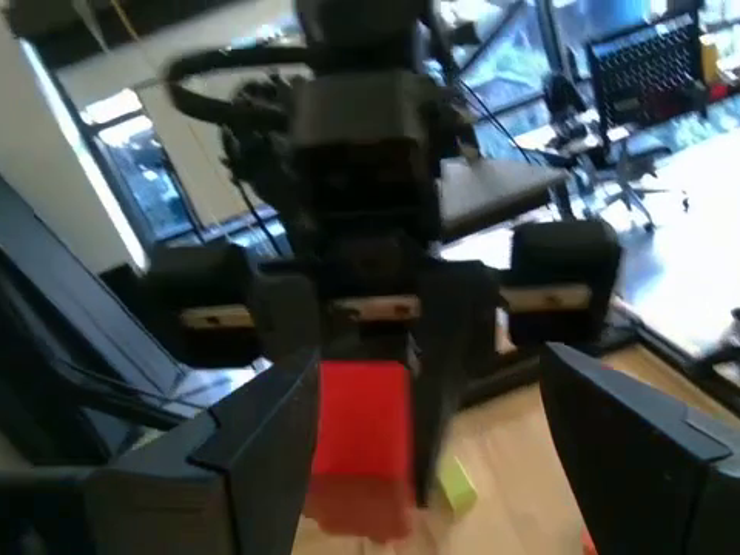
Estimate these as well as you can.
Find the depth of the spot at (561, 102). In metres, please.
roughly 2.623 m

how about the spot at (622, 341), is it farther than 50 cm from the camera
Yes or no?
yes

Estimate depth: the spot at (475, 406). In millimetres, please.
roughly 675 mm

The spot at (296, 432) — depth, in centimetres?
roughly 8.6 cm

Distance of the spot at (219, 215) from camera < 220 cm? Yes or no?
no

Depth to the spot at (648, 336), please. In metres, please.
roughly 0.648 m

